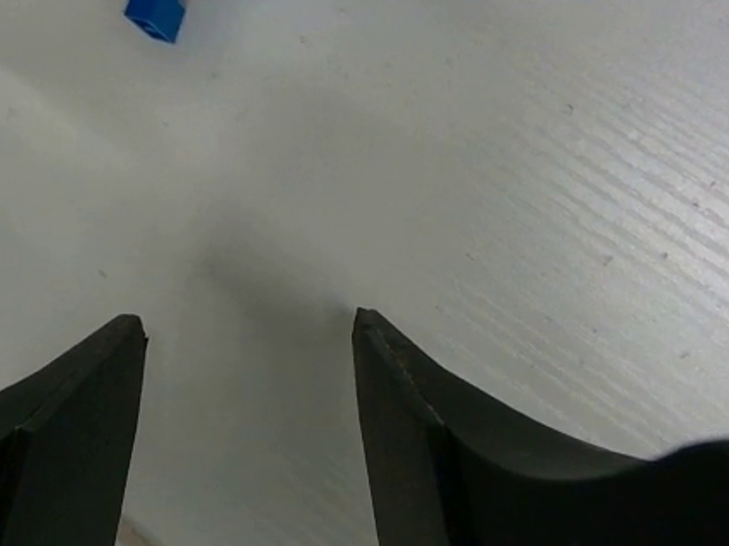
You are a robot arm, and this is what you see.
If this photo were cropped to just its right half, would most of the tiny blue brick located at column 156, row 9 survive the crop? -> no
Which edge of the photo, left or right, is the tiny blue brick located at column 156, row 9 nearer to? -> left
